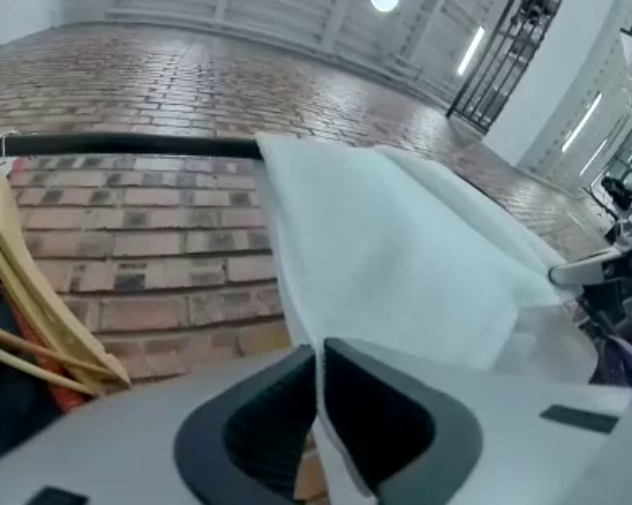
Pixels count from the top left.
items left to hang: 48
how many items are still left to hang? there are 48 items left to hang.
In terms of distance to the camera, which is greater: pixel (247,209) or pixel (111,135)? pixel (247,209)
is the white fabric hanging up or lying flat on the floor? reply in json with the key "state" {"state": "hanging up"}
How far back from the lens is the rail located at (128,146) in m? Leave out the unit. 0.21
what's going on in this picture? a gripper's two dark-padded jaws are at a piece of white fabric by a dark rail, with a brick wall behind and some hangers off to the left.
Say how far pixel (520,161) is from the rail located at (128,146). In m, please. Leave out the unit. 3.91
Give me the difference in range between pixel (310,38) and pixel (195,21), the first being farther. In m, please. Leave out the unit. 0.97
